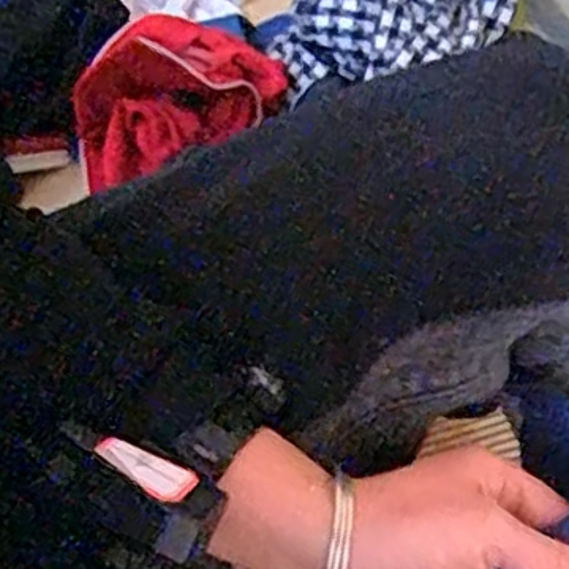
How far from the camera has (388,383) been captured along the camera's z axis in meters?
0.422

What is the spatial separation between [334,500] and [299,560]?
28mm

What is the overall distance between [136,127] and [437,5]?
0.971ft

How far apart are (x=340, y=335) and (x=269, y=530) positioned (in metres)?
0.098

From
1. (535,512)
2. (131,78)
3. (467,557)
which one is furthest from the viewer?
(131,78)

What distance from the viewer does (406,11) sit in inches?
34.00

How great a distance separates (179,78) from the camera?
86.4cm

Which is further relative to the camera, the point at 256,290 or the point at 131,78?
the point at 131,78

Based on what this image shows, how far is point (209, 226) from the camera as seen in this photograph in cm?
42.9

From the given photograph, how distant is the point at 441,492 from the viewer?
370 millimetres

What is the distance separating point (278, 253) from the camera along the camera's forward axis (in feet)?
1.417

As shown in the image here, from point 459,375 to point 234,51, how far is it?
1.770 ft

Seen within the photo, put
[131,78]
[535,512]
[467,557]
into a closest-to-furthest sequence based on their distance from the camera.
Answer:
[467,557] < [535,512] < [131,78]

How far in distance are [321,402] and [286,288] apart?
0.054m

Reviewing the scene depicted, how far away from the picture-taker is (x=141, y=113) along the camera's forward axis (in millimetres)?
868

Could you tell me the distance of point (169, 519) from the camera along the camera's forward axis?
0.329 m

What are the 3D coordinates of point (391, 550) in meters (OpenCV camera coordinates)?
(0.041, 0.103, 0.364)

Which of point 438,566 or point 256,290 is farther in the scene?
point 256,290

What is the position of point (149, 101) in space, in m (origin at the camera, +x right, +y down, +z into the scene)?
(-0.122, -0.165, 0.865)

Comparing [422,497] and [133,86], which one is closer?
[422,497]

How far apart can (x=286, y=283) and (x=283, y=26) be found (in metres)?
0.647

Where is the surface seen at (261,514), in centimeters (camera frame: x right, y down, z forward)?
(-0.9, 9.1, 37.1)

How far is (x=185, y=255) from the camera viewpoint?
429mm
